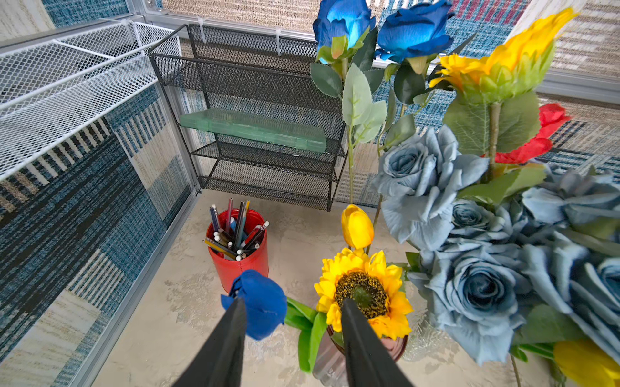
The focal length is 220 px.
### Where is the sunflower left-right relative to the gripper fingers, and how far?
Right: 2.5 in

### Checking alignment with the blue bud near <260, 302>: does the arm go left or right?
Left

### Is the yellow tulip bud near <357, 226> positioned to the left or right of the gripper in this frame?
Right

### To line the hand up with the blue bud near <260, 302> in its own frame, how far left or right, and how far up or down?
Left: 0.9 in, down: 1.0 in

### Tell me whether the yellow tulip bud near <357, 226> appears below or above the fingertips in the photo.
Above

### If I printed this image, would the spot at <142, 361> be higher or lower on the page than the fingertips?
Lower

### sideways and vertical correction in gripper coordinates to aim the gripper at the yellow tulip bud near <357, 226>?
Right: 2.3 in, down: 1.9 in

